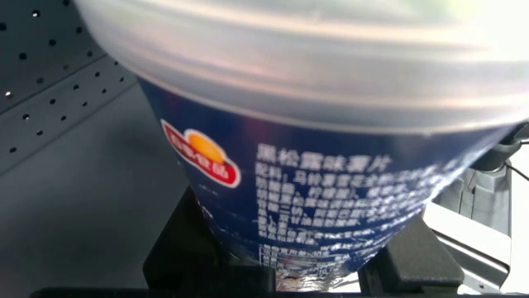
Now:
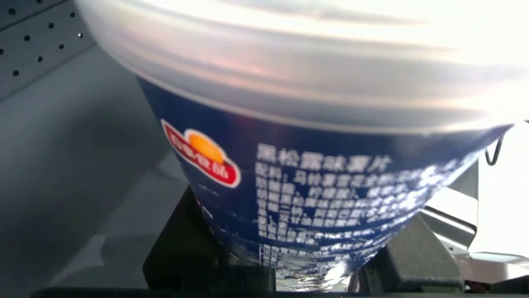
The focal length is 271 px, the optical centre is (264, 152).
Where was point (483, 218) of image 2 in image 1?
[514, 256]
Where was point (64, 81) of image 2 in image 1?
[106, 124]
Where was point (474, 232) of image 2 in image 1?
[507, 271]
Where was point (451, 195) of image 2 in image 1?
[482, 230]
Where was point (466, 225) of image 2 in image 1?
[498, 263]
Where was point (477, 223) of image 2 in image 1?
[510, 262]
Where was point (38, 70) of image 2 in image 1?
[82, 113]
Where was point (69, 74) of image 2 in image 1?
[109, 117]
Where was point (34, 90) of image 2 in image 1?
[79, 134]
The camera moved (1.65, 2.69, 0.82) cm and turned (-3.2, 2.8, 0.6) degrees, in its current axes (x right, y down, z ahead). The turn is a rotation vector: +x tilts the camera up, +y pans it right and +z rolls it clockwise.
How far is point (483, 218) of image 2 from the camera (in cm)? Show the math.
Match in image 1: (514, 256)
Lens distortion: small
Without the rotation = (514, 256) rotated by (3.2, -2.8, -0.6) degrees = (487, 233)
Disparity in y = 233 - 218 = 15 px
Pixels from centre = 233 - 152 = 81 px
Depth = (focal length × move down - pixels from centre × move ahead) / disparity = (271 × 2.69 - 81 × 0.82) / 15 = (728.99 - 66.42) / 15 = 662.57 / 15 = 44.2 cm
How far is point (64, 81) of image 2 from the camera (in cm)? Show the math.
Match in image 1: (106, 124)
Lens distortion: small
Without the rotation = (106, 124) rotated by (3.2, -2.8, -0.6) degrees = (86, 109)
Disparity in y = 109 - 81 = 28 px
Pixels from centre = 109 - 152 = -43 px
Depth = (focal length × move down - pixels from centre × move ahead) / disparity = (271 × 2.69 - (-43) × 0.82) / 28 = (728.99 - (-35.26)) / 28 = 764.25 / 28 = 27.3 cm
